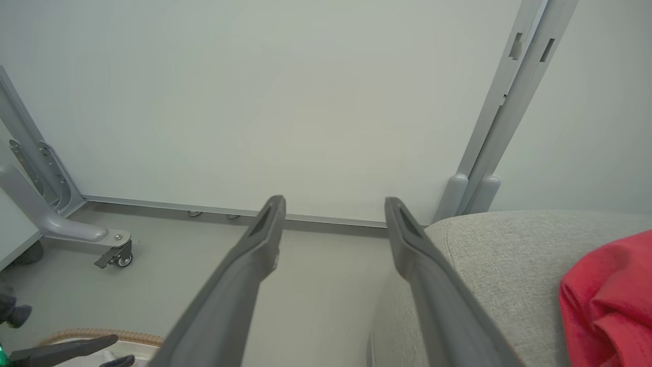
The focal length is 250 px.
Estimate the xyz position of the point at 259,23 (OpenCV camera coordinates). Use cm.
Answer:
(-10.5, -25.5, 39.1)

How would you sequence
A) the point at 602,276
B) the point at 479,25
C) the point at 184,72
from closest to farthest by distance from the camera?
1. the point at 602,276
2. the point at 479,25
3. the point at 184,72

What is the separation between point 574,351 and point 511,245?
0.335 feet

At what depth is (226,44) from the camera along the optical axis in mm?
412

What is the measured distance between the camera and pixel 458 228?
0.883 ft

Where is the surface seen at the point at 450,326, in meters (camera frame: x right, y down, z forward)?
(0.030, 0.034, 0.058)

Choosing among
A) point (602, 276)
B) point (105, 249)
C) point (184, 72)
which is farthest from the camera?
point (105, 249)

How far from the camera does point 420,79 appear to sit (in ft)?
1.386

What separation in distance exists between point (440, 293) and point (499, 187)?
56.6 centimetres

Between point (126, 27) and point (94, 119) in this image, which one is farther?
point (94, 119)

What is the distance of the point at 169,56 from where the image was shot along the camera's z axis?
430mm

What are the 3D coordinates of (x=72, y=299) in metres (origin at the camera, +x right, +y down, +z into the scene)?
(-0.530, 0.244, 0.496)

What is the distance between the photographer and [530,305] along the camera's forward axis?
18.0cm

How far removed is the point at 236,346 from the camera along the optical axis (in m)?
0.064

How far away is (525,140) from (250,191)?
1.917 ft

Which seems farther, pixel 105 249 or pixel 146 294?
pixel 105 249

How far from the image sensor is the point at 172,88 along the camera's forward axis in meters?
0.462

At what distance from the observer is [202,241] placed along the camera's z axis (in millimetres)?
637

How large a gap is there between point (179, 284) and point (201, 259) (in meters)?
0.072

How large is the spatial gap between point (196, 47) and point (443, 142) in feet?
1.576

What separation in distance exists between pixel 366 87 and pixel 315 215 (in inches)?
12.76

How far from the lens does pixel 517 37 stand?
378mm

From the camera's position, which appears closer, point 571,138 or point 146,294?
point 571,138
